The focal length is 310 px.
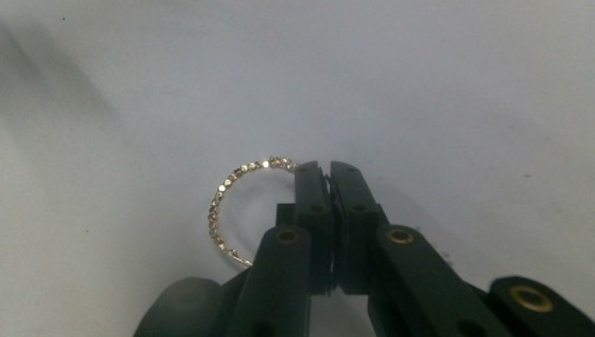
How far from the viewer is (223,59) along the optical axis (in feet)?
0.56

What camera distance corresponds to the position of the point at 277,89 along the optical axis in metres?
0.15

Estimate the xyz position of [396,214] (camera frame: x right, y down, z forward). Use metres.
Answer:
(0.038, 0.017, 0.116)

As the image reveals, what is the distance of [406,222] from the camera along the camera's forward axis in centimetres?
11.4

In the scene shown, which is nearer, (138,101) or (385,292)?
(385,292)

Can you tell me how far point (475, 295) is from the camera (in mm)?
51

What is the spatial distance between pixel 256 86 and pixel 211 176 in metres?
0.06

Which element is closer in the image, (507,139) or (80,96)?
(507,139)

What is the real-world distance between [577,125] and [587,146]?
0.01m

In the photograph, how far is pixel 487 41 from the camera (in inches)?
6.32

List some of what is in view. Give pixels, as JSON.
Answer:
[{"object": "thin gold beaded bracelet", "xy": [223, 205]}]

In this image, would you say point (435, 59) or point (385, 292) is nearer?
point (385, 292)

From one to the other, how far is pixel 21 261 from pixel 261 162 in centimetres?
10.1

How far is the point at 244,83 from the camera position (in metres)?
0.16

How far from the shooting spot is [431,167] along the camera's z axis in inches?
4.91

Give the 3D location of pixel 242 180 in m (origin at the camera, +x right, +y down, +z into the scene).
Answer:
(-0.023, 0.005, 0.129)

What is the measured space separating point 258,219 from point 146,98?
0.310 feet

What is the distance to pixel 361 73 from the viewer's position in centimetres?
15.6
